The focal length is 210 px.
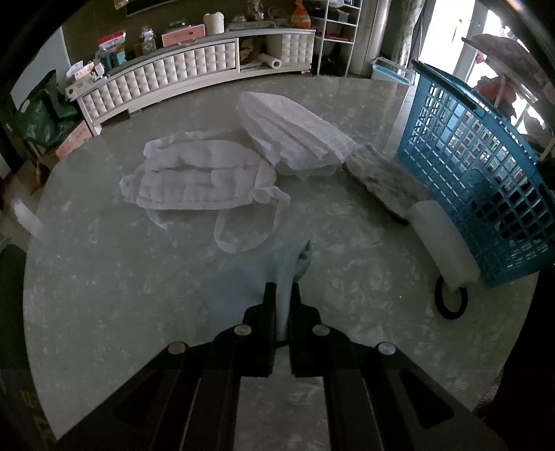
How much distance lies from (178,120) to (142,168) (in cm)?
11.2

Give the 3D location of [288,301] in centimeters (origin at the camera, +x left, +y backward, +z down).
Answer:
(-0.4, -10.1, 3.4)

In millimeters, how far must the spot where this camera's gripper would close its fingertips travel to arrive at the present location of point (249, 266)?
24

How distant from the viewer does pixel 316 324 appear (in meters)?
0.082

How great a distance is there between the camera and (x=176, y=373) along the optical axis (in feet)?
0.173

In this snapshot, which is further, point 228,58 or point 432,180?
point 228,58

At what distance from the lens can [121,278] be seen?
0.466ft

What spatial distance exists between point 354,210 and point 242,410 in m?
0.186

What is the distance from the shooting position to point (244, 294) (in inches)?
5.18

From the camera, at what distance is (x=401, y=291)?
14.9cm

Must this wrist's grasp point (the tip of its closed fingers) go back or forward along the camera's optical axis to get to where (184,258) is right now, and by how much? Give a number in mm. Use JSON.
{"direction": "forward", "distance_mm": 24}

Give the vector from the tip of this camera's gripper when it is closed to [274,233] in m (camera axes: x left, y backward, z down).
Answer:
(0.003, -0.039, -0.034)

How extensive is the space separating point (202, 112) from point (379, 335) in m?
0.340

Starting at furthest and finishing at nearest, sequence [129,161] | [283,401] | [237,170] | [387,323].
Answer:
[129,161], [237,170], [387,323], [283,401]

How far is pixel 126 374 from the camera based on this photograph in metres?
0.104

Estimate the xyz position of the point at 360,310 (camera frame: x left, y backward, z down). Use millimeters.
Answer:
(-60, -142, 58)

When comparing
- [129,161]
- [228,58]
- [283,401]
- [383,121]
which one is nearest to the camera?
[283,401]

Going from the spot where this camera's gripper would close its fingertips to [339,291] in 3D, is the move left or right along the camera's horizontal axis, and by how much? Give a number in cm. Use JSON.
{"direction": "right", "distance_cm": 4.4}

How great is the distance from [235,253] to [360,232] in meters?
0.106

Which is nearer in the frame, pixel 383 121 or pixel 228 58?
pixel 383 121

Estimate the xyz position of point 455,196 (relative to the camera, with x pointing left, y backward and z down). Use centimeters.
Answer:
(-18.3, -16.3, -3.7)

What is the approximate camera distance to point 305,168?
17.8 centimetres

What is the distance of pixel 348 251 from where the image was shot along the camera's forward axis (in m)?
0.164

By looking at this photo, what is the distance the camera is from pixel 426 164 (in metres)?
0.186

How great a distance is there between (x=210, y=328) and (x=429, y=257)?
0.198 m

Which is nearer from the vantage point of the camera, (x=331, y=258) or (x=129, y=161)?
(x=331, y=258)

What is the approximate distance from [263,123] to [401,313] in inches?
8.17
